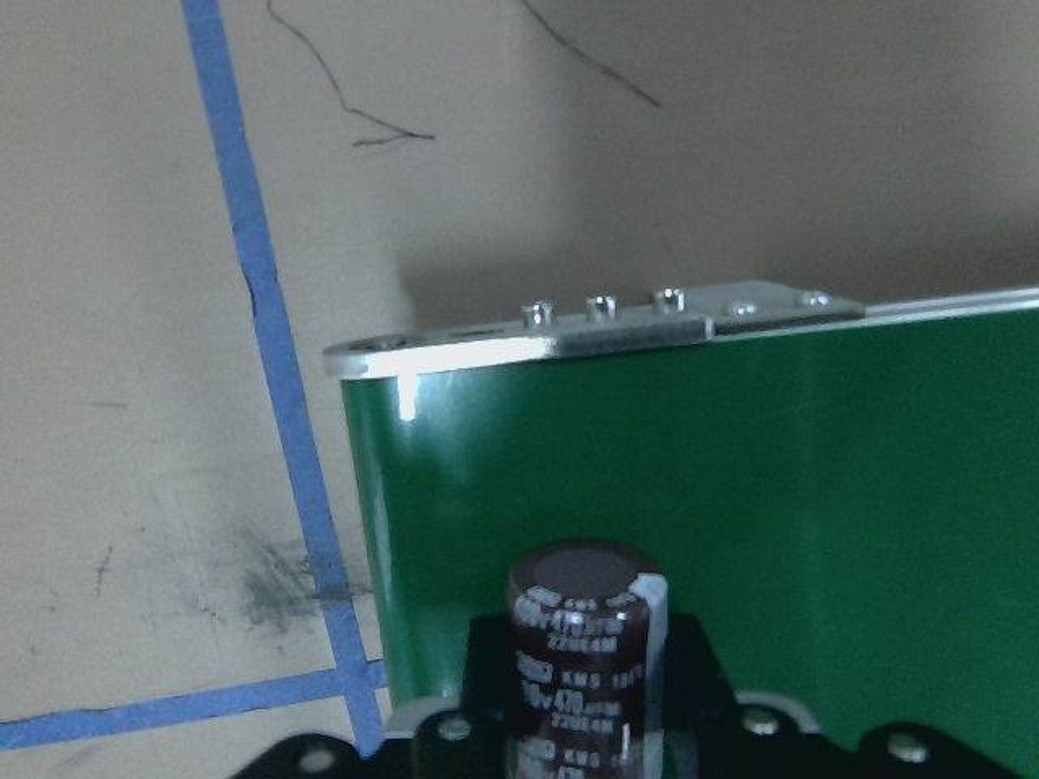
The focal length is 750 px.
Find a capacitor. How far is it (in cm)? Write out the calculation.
Location: (586, 599)
Endpoints: (515, 659), (663, 659)
Apparent size = 663 - 515 = 148 px
Physical size: about 2.8 cm
Distance = focal length * physical size / apparent size = 750 * 2.8 / 148 = 14.2 cm
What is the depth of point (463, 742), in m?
0.11
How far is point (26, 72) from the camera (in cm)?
20.8
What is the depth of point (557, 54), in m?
0.21
